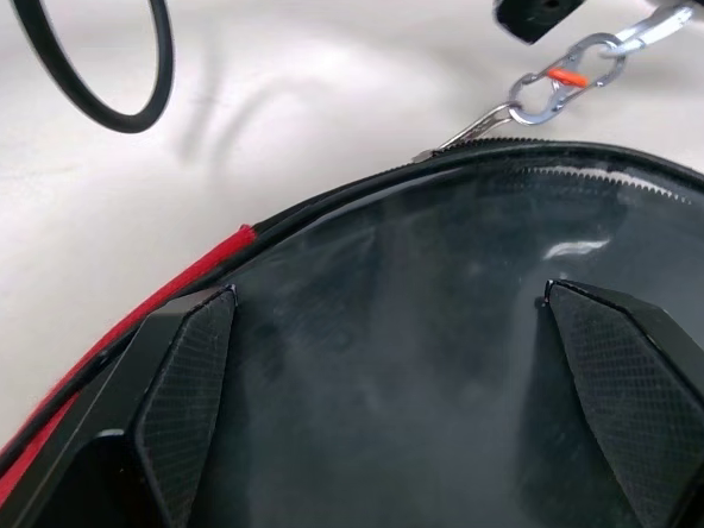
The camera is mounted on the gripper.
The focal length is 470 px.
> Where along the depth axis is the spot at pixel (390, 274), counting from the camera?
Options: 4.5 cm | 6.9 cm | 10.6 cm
10.6 cm
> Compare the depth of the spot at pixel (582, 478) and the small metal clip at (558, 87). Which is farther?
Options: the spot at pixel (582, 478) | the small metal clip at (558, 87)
the small metal clip at (558, 87)
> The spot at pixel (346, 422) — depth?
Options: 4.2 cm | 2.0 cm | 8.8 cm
8.8 cm
